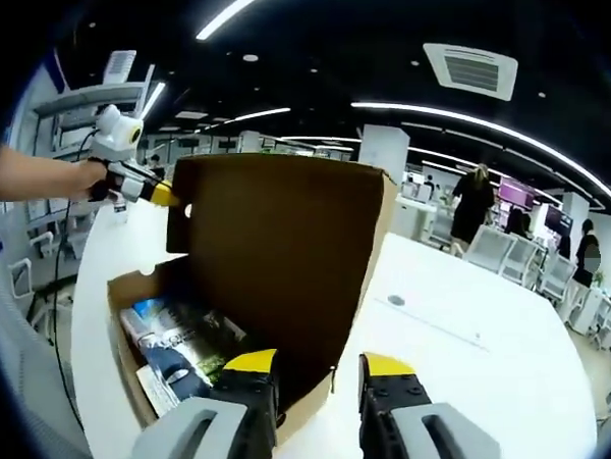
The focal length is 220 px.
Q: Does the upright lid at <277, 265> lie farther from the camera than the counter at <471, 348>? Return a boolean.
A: False
